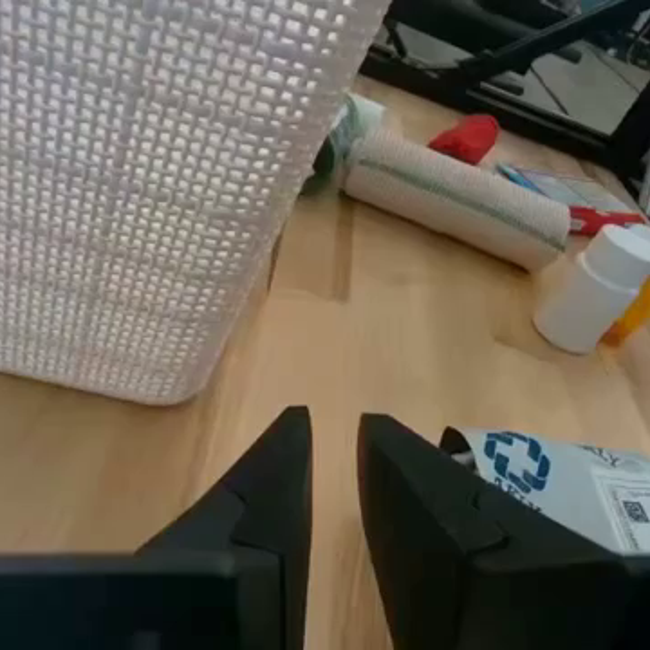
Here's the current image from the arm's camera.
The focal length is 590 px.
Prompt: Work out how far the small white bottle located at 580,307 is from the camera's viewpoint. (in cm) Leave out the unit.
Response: 32.8

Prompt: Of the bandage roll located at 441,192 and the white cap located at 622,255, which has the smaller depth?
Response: white cap

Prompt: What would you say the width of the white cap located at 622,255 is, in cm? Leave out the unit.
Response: 3.4

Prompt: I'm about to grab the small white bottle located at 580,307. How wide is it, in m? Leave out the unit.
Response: 0.037

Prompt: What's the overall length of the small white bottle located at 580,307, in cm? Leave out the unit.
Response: 7.4

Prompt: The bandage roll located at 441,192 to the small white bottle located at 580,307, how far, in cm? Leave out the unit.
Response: 11.5

